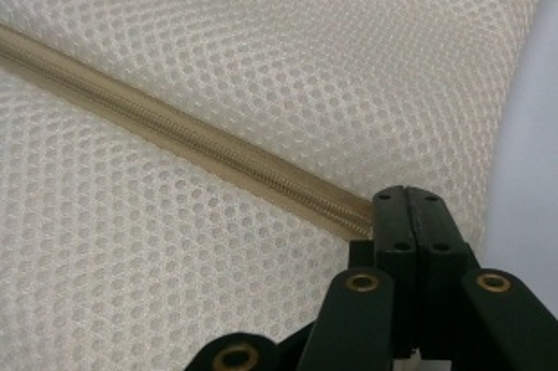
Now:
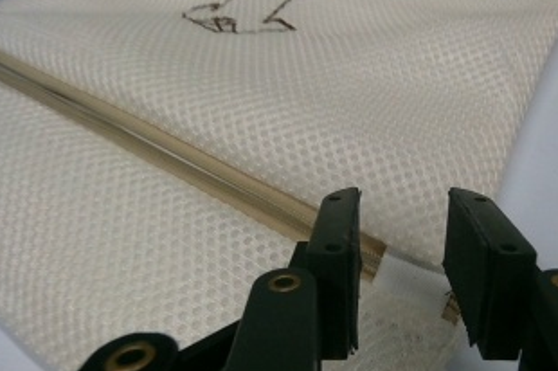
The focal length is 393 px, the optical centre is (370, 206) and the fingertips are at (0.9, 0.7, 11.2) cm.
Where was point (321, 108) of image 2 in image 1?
[318, 42]
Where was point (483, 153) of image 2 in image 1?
[482, 97]
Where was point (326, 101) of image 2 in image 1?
[324, 32]
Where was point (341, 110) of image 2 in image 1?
[342, 44]
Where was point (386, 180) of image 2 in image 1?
[373, 130]
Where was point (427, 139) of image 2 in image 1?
[419, 79]
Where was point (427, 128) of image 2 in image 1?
[423, 67]
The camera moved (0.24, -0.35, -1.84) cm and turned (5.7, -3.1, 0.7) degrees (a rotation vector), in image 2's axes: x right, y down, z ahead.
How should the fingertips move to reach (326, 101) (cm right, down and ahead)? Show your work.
In image 1: (324, 32)
Lens distortion: small
Corrected for the turn = (324, 32) rotated by (-5.7, 3.1, -0.7) degrees = (345, 78)
Disparity in y = 78 - 101 = -23 px
Pixels from centre = 78 - 206 = -128 px
Depth = (focal length · move down - pixels from centre · move ahead) / disparity = (393 · (-0.35) - (-128) · (-1.84)) / (-23) = (-137.55 - 235.52) / (-23) = -373.07 / (-23) = 16.2 cm
Right of the camera = (x - centre x) · depth / focal length = (326 - 370) · 16.2 / 393 = -1.8 cm
Down from the camera = (y - centre y) · depth / focal length = (101 - 206) · 16.2 / 393 = -4.3 cm
From the fingertips = (right, down, depth) - fingertips = (-1.8, -4.3, 16.2) - (0.9, 0.7, 11.2) = (-2.7, -5.0, 5.0) cm
If I closed now, would that point be between the fingertips? no
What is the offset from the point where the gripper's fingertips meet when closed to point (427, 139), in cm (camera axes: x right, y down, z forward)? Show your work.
In image 1: (419, 79)
Lens distortion: small
Corrected for the turn = (419, 79) rotated by (-5.7, 3.1, -0.7) degrees = (438, 119)
Disparity in y = 119 - 139 = -20 px
Pixels from centre = 119 - 206 = -87 px
Depth = (focal length · move down - pixels from centre · move ahead) / disparity = (393 · (-0.35) - (-87) · (-1.84)) / (-20) = (-137.55 - 160.08) / (-20) = -297.63 / (-20) = 14.9 cm
Right of the camera = (x - centre x) · depth / focal length = (427 - 370) · 14.9 / 393 = 2.2 cm
Down from the camera = (y - centre y) · depth / focal length = (139 - 206) · 14.9 / 393 = -2.5 cm
From the fingertips = (right, down, depth) - fingertips = (2.2, -2.5, 14.9) - (0.9, 0.7, 11.2) = (1.3, -3.2, 3.7) cm
If I closed now, would that point be between the fingertips? no
